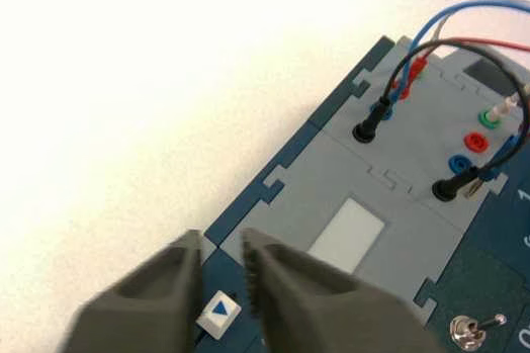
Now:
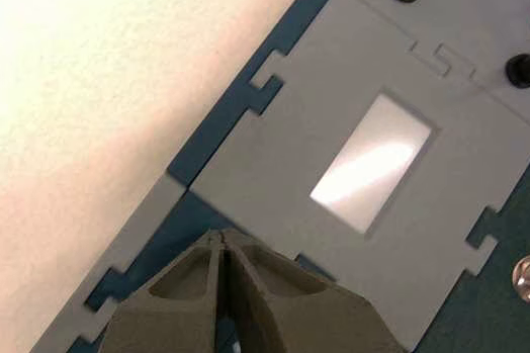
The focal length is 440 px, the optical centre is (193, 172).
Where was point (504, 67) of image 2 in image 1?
[430, 187]
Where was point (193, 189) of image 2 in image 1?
[222, 247]
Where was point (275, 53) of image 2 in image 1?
[279, 166]
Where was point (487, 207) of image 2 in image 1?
[426, 278]
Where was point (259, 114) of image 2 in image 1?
[268, 203]
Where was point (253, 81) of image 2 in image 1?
[265, 182]
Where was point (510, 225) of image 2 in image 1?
[445, 293]
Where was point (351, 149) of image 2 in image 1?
[330, 231]
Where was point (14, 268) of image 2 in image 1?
[64, 324]
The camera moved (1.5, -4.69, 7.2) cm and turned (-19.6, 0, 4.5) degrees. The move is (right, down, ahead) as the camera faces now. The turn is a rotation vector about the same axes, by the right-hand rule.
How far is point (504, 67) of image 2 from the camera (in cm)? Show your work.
Match in image 1: (430, 187)
Lens distortion: small
With the camera's turn undone = (430, 187) rotated by (19.6, 0, -4.5) degrees = (438, 12)
Disparity in x = 438 - 504 = -66 px
Pixels from centre = 438 - 193 = 245 px
Depth = (focal length * move right - pixels from centre * move ahead) / disparity = (440 * 1.5 - 245 * 7.2) / (-66) = (660 - 1764) / (-66) = -1104 / (-66) = 16.7 cm
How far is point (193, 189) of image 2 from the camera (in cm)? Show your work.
Match in image 1: (222, 247)
Lens distortion: small
With the camera's turn undone = (222, 247) rotated by (19.6, 0, -4.5) degrees = (222, 93)
Disparity in y = 93 - 189 = -96 px
Pixels from centre = 93 - 172 = -79 px
Depth = (focal length * move down - pixels from centre * move ahead) / disparity = (440 * (-4.69) - (-79) * 7.2) / (-96) = (-2063.6 - (-568.8)) / (-96) = -1494.8 / (-96) = 15.6 cm
